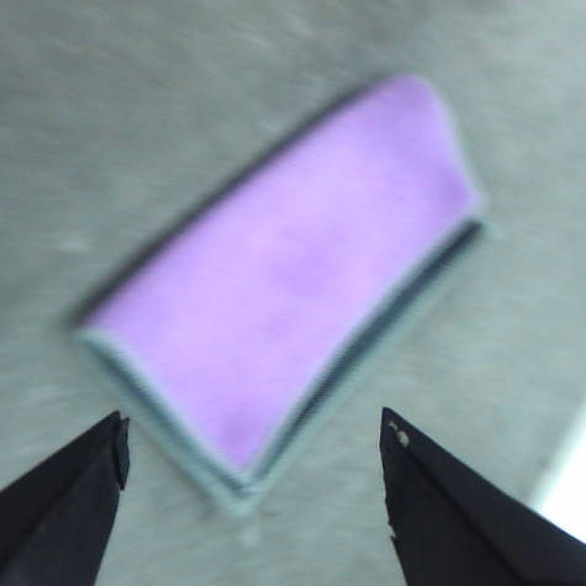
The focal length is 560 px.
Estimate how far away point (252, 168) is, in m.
0.303
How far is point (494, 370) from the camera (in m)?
0.380
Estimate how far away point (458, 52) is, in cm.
39.6
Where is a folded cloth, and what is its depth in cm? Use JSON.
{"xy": [285, 296], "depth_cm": 29.0}
